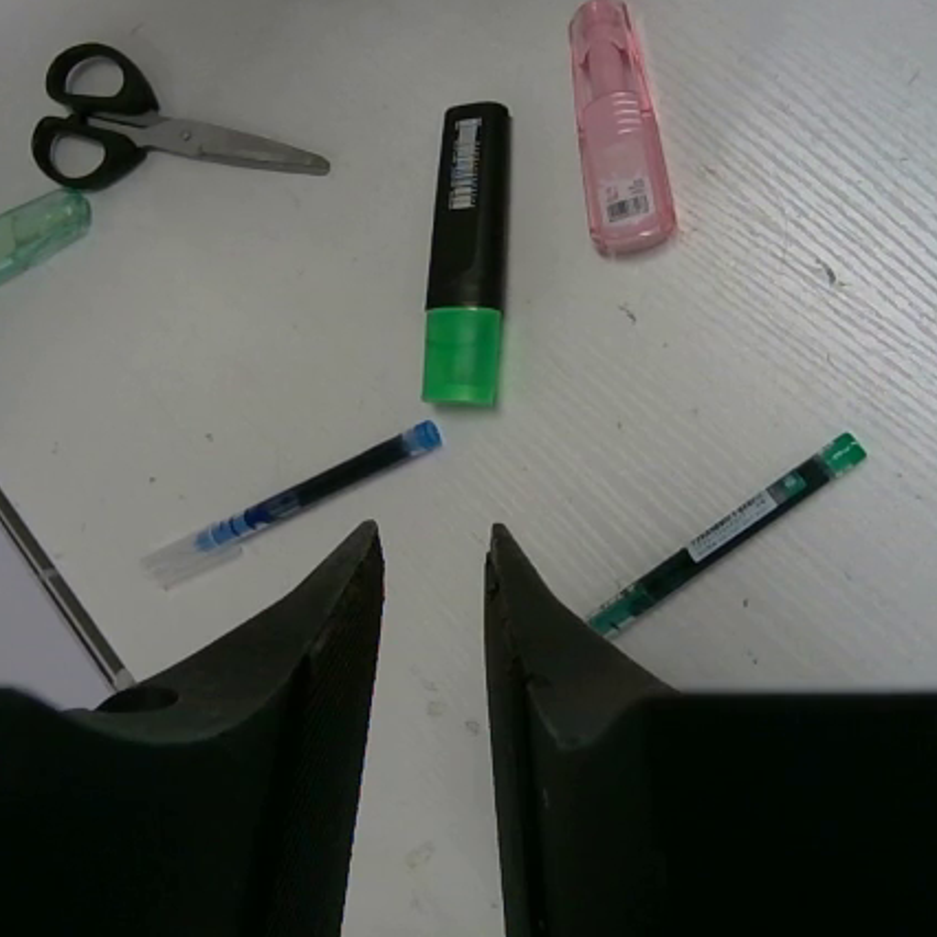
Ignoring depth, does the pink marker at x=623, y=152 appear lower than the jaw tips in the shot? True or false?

false

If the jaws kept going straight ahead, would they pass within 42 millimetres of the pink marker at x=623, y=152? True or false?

false

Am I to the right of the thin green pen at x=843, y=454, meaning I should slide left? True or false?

false

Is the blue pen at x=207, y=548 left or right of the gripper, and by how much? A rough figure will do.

left 100 millimetres

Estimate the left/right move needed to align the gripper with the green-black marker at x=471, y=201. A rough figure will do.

right 6 millimetres

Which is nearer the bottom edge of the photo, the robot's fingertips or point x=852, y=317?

the robot's fingertips

